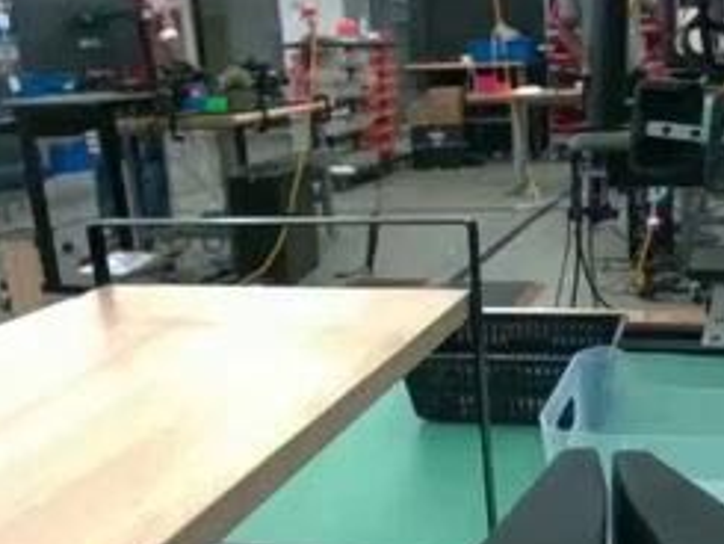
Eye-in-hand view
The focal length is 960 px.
Operator: The spot at [678, 430] is how far from the camera, in inches? A rough figure will do. Tell me briefly.
Robot: That's 19 in.
Operator: does the spot at [722, 474] sit closer to the lens than the spot at [627, 403] does
Robot: yes
Operator: Depth of the spot at [648, 501] from the viewer, in inches? A rough figure will do. Tell me briefly.
Robot: I'd estimate 3 in.
Operator: what depth is the spot at [669, 507] at
(Unit: inches) A rough figure will do. Tell me briefly.
Robot: Its depth is about 3 in.
Operator: How far back from the lens is the spot at [565, 542], in inches? A rough figure will do. Tell me briefly.
Robot: I'd estimate 3 in.
Operator: Give me the depth of the spot at [695, 394]. (Unit: inches) A rough figure will do. Tell me briefly.
Robot: That's 20 in.
Operator: Distance, the spot at [627, 403] to the spot at [648, 501], in inches? A rough figure will do. Tell me briefly.
Robot: It comes to 18 in.
